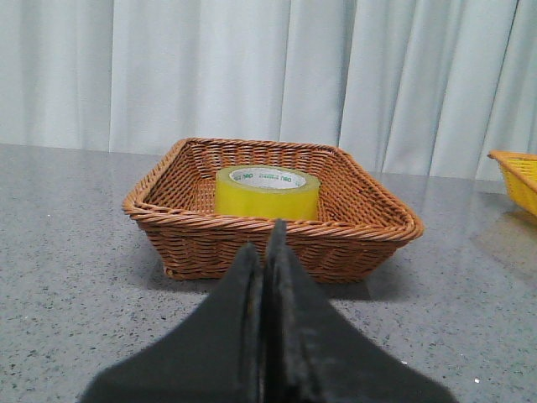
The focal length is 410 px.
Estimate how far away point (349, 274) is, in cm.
34.7
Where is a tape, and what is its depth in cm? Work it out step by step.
Pixel: (267, 191)
Opposite edges: (215, 188), (318, 195)
Size in the image = √((318 - 215)² + (195 - 188)²) = 103 px
Actual size ≈ 10.3 cm
Distance from the camera = focal length · actual size / size in the image = 410 · 10.3 / 103 = 41.0 cm
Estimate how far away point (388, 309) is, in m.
0.329
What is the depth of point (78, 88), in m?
0.745
